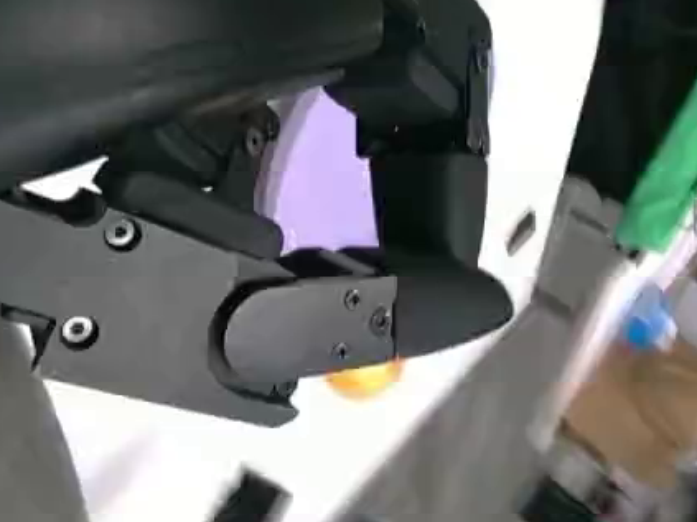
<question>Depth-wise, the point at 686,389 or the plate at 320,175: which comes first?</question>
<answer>plate at 320,175</answer>
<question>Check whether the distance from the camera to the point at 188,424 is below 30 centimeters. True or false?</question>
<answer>False.</answer>
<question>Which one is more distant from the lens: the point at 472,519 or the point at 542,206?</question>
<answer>point at 472,519</answer>
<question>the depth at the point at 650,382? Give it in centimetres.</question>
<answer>127.8</answer>
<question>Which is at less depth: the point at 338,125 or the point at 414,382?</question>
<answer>point at 338,125</answer>
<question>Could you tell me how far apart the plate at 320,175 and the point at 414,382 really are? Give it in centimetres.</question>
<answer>38.6</answer>
